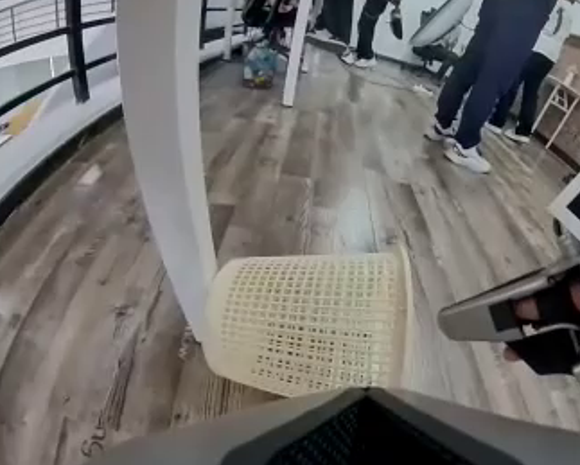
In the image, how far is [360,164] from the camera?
105.0cm

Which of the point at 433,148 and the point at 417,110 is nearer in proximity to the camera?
the point at 433,148

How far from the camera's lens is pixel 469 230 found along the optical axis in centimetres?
81.0

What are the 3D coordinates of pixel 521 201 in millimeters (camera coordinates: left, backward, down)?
(-1150, -1052, -187)

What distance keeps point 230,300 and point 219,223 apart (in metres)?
0.405

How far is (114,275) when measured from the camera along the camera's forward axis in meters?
0.581

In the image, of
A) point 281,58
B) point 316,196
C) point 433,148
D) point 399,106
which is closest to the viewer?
point 316,196

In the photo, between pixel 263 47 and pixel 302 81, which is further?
pixel 302 81

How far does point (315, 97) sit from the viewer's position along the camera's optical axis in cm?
167.0

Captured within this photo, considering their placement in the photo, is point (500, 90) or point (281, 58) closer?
point (500, 90)

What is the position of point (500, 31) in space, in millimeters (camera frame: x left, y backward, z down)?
(-935, -909, -1030)

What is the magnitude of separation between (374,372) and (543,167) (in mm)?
2473

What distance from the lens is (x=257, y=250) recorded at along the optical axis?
66.3 centimetres

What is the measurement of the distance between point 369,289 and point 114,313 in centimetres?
50.7

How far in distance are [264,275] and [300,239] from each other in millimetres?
354

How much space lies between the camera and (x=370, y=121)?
1.479 meters

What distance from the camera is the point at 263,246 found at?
672mm

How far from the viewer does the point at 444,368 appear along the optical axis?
0.446 metres

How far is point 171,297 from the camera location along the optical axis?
1.813 feet

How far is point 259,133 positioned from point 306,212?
0.544 m

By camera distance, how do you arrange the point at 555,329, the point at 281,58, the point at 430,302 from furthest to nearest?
the point at 281,58, the point at 430,302, the point at 555,329

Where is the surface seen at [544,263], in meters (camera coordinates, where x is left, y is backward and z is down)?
(-0.934, -0.718, 0.095)

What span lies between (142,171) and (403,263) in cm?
28.8
